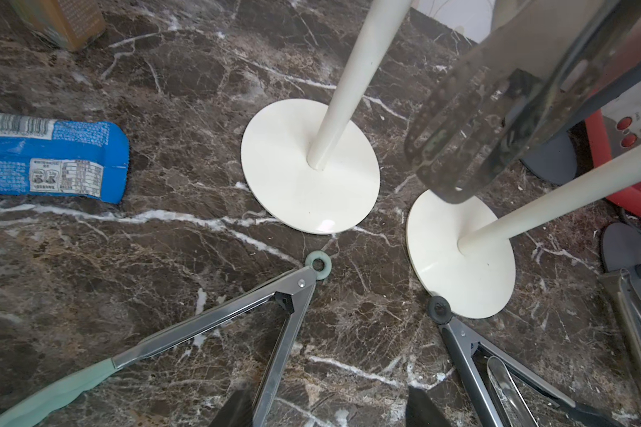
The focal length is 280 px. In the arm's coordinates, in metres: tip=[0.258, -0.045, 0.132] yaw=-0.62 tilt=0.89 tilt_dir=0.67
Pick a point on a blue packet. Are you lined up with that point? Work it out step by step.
Blue packet: pixel (12, 154)
Where the gripper would land, going straight down: (277, 385)
Offset right in the picture ~ -0.185 m
Offset up in the picture ~ 0.134 m
Picture right, in the arm's axes = (cos(yaw), sin(yaw)) = (cos(-0.62), sin(-0.62)) = (0.814, -0.581)
Picture up, in the arm's axes = (-sin(yaw), cos(yaw)) = (0.581, 0.814)
Move = offset right * picture right + offset up * picture up = -0.185 * (0.814, -0.581) + 0.134 * (0.581, 0.814) = (-0.073, 0.217) m
Goal = tip + move = (0.258, -0.045) + (-0.073, 0.217) = (0.185, 0.172) m
Distance to move = sqrt((-0.073)**2 + 0.217**2) = 0.229 m
Lined up (within 0.02 m)? 0.229 >= 0.02, so no
